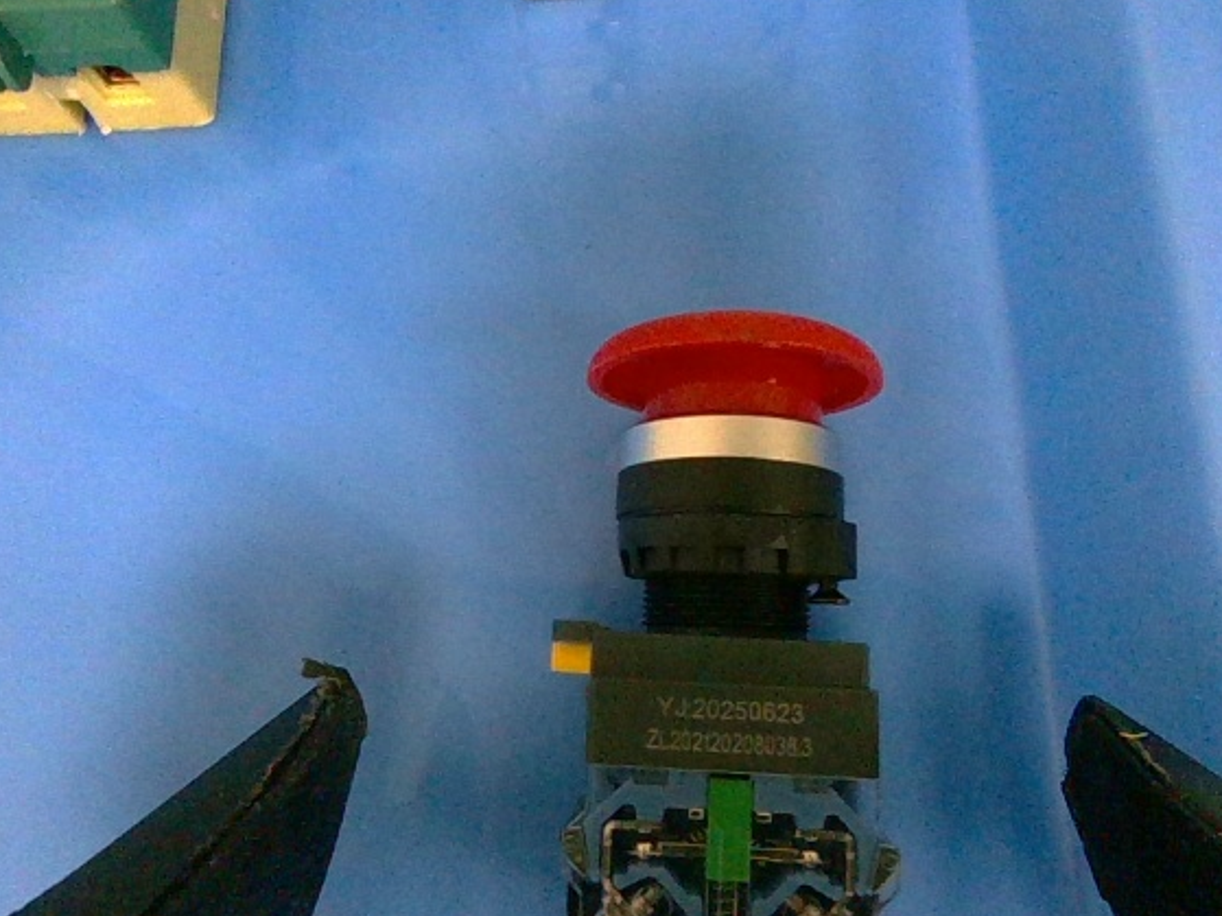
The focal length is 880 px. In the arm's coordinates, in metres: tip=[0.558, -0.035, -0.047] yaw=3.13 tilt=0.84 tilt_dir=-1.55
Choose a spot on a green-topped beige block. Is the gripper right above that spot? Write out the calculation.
Green-topped beige block: at (66, 42)
Going straight down, the gripper lands at: (696, 688)
Error right in the picture ~ -0.093 m
Error up in the picture ~ 0.094 m
Picture right, in the arm's axes = (cos(yaw), sin(yaw)) = (cos(3.13), sin(3.13)) = (-1.000, 0.012)
Picture up, in the arm's axes = (-sin(yaw), cos(yaw)) = (-0.012, -1.000)
Move = error right * picture right + error up * picture up = -0.093 * (-1.000, 0.012) + 0.094 * (-0.012, -1.000) = (0.092, -0.095) m
Target = tip + move = (0.558, -0.035) + (0.092, -0.095) = (0.650, -0.130) m
Distance to move = sqrt(0.092**2 + (-0.095)**2) = 0.132 m
Lined up (within 0.02 m)? 0.132 >= 0.02, so no
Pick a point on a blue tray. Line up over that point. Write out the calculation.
Blue tray: at (361, 407)
Going straight down, the gripper lands at: (696, 688)
Error right in the picture ~ -0.052 m
Error up in the picture ~ 0.046 m
Picture right, in the arm's axes = (cos(yaw), sin(yaw)) = (cos(3.13), sin(3.13)) = (-1.000, 0.012)
Picture up, in the arm's axes = (-sin(yaw), cos(yaw)) = (-0.012, -1.000)
Move = error right * picture right + error up * picture up = -0.052 * (-1.000, 0.012) + 0.046 * (-0.012, -1.000) = (0.051, -0.047) m
Target = tip + move = (0.558, -0.035) + (0.051, -0.047) = (0.609, -0.082) m
Distance to move = sqrt(0.051**2 + (-0.047)**2) = 0.069 m
Lined up before the move (within 0.02 m)? 0.069 >= 0.02, so no
